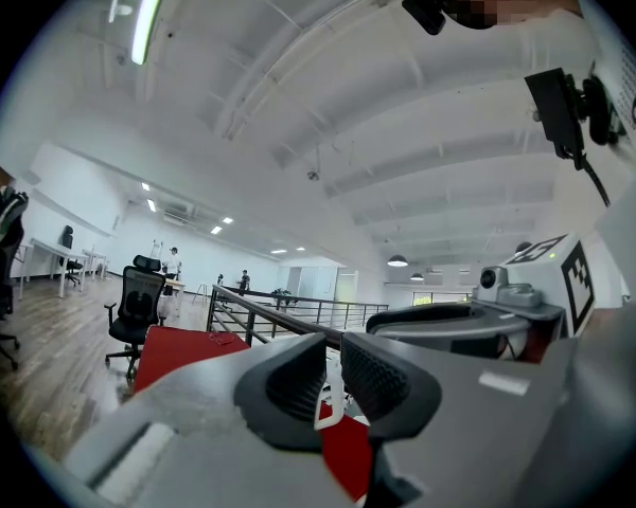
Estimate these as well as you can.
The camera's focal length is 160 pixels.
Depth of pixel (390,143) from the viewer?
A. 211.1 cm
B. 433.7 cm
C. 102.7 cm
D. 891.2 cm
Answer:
A
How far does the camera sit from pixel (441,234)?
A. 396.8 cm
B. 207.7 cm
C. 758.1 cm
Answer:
A
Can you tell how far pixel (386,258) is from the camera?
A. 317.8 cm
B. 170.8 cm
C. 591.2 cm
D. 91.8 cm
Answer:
C
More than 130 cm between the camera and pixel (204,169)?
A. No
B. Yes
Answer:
B
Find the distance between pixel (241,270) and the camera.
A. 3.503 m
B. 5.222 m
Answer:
B
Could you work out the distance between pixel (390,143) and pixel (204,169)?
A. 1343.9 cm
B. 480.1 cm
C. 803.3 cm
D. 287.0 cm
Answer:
D
